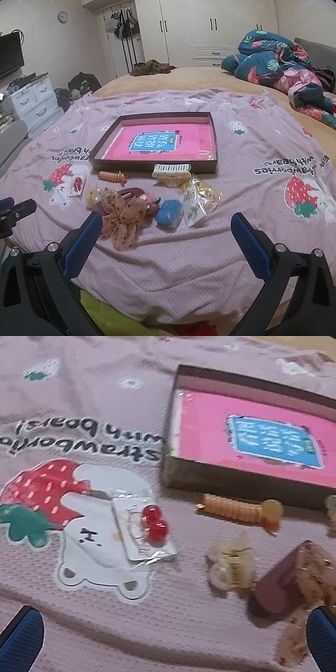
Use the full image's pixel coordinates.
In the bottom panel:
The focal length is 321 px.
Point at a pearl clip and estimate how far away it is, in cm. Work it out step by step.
Pixel: (230, 564)
Edges: (230, 540), (233, 590)
Span in the image = √((233 − 230)² + (590 − 540)²) = 50 px
Real span ≈ 4.0 cm
Distance from the camera = focal length × real span / span in the image = 321 × 4.0 / 50 = 25.7 cm
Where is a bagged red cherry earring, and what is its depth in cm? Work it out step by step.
Pixel: (152, 525)
Edges: (120, 534), (164, 520)
Span in the image = √((164 − 120)² + (534 − 520)²) = 46 px
Real span ≈ 3.9 cm
Distance from the camera = focal length × real span / span in the image = 321 × 3.9 / 46 = 27.2 cm
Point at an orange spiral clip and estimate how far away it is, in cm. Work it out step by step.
Pixel: (235, 510)
Edges: (203, 496), (281, 519)
Span in the image = √((281 − 203)² + (519 − 496)²) = 81 px
Real span ≈ 7.7 cm
Distance from the camera = focal length × real span / span in the image = 321 × 7.7 / 81 = 30.5 cm
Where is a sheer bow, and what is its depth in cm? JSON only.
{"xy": [308, 587], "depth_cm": 22.4}
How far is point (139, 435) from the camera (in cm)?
36.5
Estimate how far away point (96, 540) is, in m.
0.258
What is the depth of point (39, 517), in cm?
26.2
